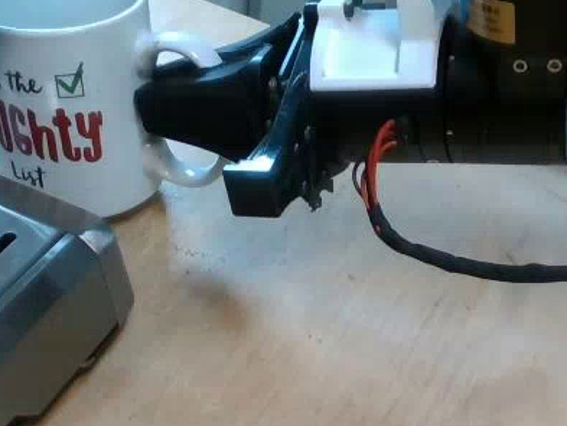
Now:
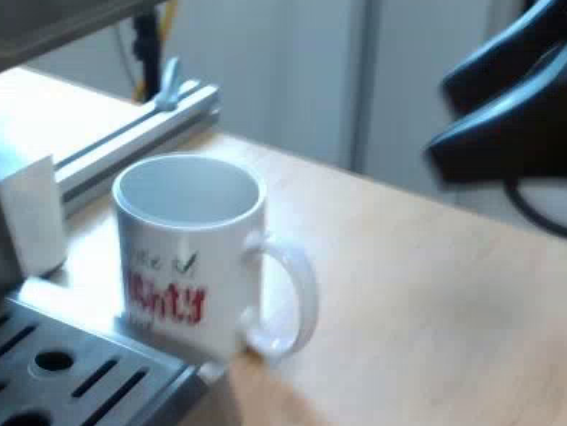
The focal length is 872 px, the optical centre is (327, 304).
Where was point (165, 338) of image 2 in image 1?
[36, 199]
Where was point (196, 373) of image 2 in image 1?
[76, 242]
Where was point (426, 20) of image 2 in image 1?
out of view
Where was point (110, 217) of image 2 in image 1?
out of view
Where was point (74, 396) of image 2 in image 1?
out of view
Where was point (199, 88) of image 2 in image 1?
out of view
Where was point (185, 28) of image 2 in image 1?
out of view
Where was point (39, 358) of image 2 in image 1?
out of view
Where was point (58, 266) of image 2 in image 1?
out of view
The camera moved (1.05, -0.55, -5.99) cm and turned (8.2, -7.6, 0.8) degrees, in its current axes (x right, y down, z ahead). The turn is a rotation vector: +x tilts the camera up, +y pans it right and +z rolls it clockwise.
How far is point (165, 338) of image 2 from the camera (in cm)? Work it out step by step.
Same point in image 1: (36, 199)
Lens distortion: small
Corrected for the turn = (36, 199) rotated by (-8.2, 7.6, -0.8) degrees = (161, 329)
Parallax in y = 329 − 338 = -9 px, too small to triangulate
Depth by eye ≈ 43.2 cm
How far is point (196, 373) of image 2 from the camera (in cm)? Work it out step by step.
Same point in image 1: (76, 242)
Lens distortion: small
Corrected for the turn = (76, 242) rotated by (-8.2, 7.6, -0.8) degrees = (197, 370)
Parallax in y = 370 − 373 = -3 px, too small to triangulate
Depth by eye ≈ 40.8 cm
